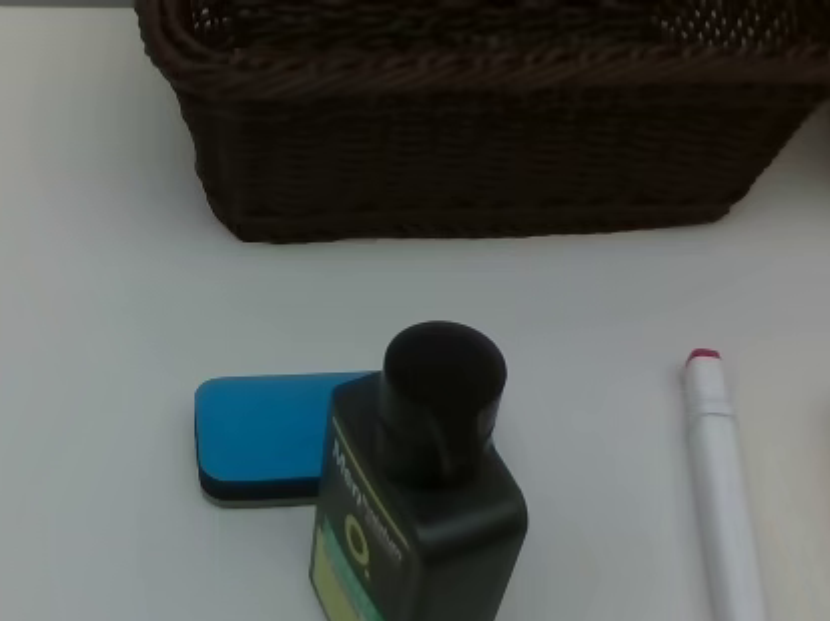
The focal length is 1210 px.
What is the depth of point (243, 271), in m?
0.516
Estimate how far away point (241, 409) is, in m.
0.451
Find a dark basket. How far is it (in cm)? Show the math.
Position in the image: (500, 123)
Edges: (185, 122), (804, 122)
Size in the image = 804 - 185 = 619 px
Real size ≈ 24.9 cm
Distance from the camera = focal length * real size / size in the image = 1210 * 24.9 / 619 = 48.7 cm
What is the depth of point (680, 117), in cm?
47.9
